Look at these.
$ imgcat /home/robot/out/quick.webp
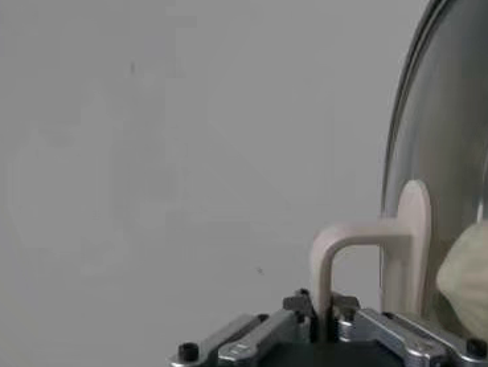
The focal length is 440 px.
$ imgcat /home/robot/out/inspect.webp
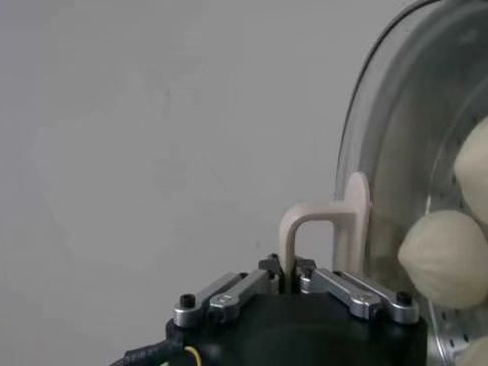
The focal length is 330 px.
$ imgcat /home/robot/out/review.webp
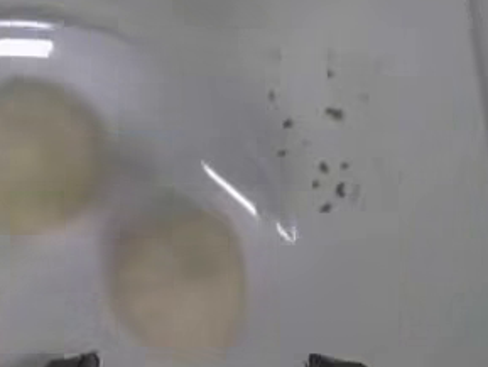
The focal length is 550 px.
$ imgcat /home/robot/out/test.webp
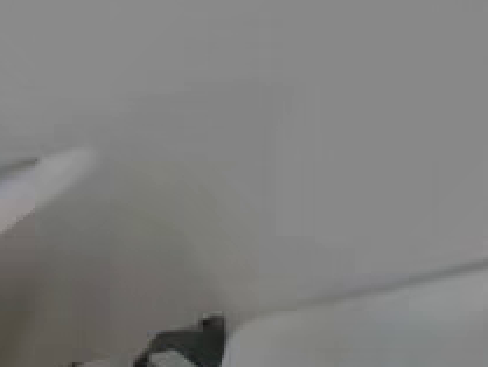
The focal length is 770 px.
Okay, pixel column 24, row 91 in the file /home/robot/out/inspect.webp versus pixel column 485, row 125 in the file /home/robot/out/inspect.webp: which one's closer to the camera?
pixel column 485, row 125 in the file /home/robot/out/inspect.webp
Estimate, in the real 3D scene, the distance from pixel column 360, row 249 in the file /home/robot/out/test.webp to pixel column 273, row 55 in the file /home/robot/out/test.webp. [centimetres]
19.9
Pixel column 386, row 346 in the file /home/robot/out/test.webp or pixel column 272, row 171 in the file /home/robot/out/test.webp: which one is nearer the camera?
pixel column 386, row 346 in the file /home/robot/out/test.webp
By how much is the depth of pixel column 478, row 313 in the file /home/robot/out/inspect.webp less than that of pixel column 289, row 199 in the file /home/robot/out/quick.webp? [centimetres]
25.8
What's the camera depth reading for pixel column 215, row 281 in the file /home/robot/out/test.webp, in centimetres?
76.9
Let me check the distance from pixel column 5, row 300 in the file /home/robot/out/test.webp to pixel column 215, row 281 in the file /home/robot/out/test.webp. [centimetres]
22.4
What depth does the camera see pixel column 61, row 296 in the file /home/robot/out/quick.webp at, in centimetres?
53.2
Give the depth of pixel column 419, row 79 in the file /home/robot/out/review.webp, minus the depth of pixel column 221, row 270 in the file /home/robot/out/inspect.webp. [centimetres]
-9.7
